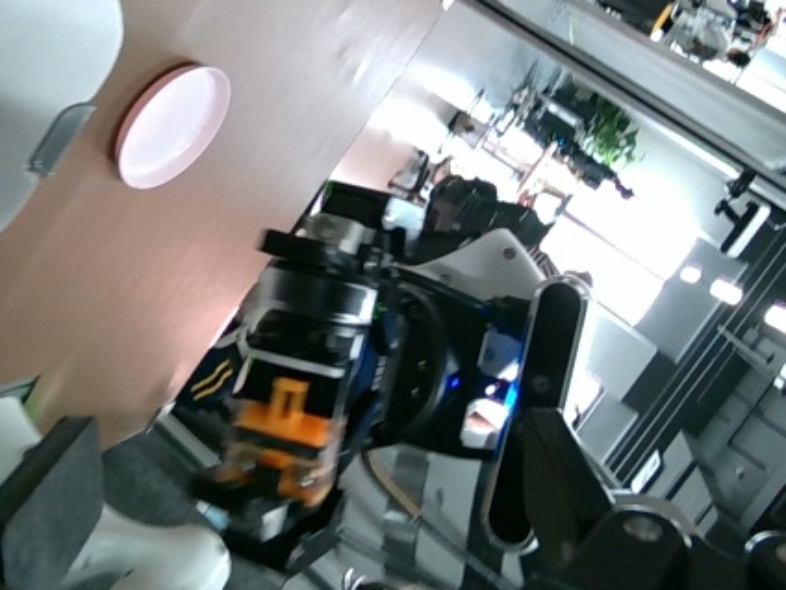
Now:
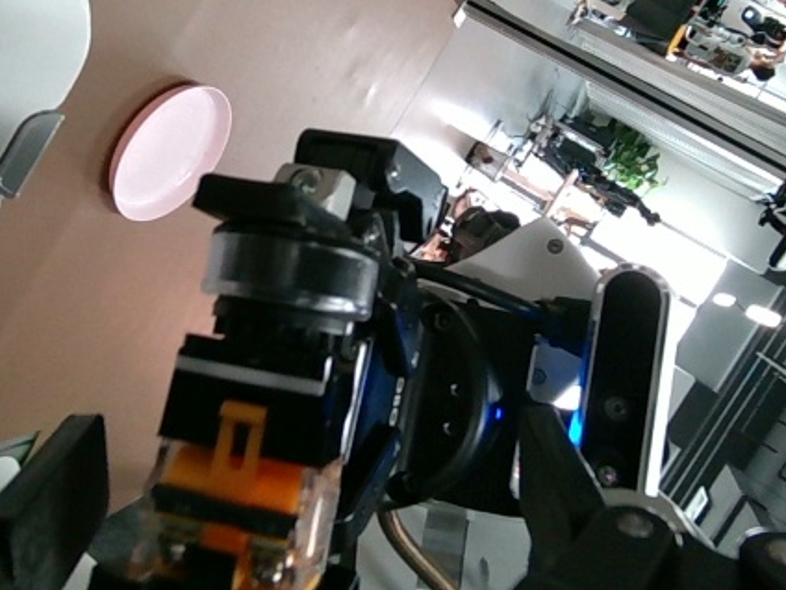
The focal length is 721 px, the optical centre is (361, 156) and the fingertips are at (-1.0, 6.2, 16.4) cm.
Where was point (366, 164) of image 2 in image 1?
[368, 209]
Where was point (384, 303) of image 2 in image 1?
[378, 310]
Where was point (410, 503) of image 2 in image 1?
[385, 445]
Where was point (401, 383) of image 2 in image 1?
[383, 359]
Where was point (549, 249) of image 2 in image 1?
[504, 255]
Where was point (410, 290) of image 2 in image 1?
[394, 293]
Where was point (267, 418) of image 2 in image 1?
[305, 389]
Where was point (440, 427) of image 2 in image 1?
[409, 391]
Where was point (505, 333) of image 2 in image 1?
[463, 321]
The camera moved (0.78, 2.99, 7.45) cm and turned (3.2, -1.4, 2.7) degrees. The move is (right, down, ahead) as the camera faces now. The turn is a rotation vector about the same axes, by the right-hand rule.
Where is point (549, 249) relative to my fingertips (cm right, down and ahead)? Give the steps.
Same point in image 1: (504, 255)
Lens distortion: small
Without the rotation = (504, 255) rotated by (-3.2, 1.4, -2.7) degrees = (529, 290)
Parallax in y = 290 - 249 = 41 px
Pixels from centre = 290 - 156 = 134 px
Depth = (focal length × move down - pixels from centre × move ahead) / parallax = (721 × 2.99 - 134 × 7.45) / 41 = (2155.79 - 998.3) / 41 = 1157.49 / 41 = 28.2 cm
Right of the camera = (x - centre x) × depth / focal length = (549 - 361) × 28.2 / 721 = 7.4 cm
Down from the camera = (y - centre y) × depth / focal length = (249 - 156) × 28.2 / 721 = 3.6 cm
From the fingertips = (right, down, depth) - fingertips = (7.4, 3.6, 28.2) - (-1.0, 6.2, 16.4) = (8.4, -2.6, 11.8) cm
Between the fingers? no
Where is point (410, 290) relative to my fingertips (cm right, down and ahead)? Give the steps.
Same point in image 1: (394, 293)
Lens distortion: small
Without the rotation = (394, 293) rotated by (-3.2, 1.4, -2.7) degrees = (420, 333)
Parallax in y = 333 - 290 = 43 px
Pixels from centre = 333 - 156 = 177 px
Depth = (focal length × move down - pixels from centre × move ahead) / parallax = (721 × 2.99 - 177 × 7.45) / 43 = (2155.79 - 1318.65) / 43 = 837.14 / 43 = 19.5 cm
Right of the camera = (x - centre x) × depth / focal length = (410 - 361) × 19.5 / 721 = 1.3 cm
Down from the camera = (y - centre y) × depth / focal length = (290 - 156) × 19.5 / 721 = 3.6 cm
From the fingertips = (right, down, depth) - fingertips = (1.3, 3.6, 19.5) - (-1.0, 6.2, 16.4) = (2.3, -2.6, 3.1) cm
Between the fingers? no
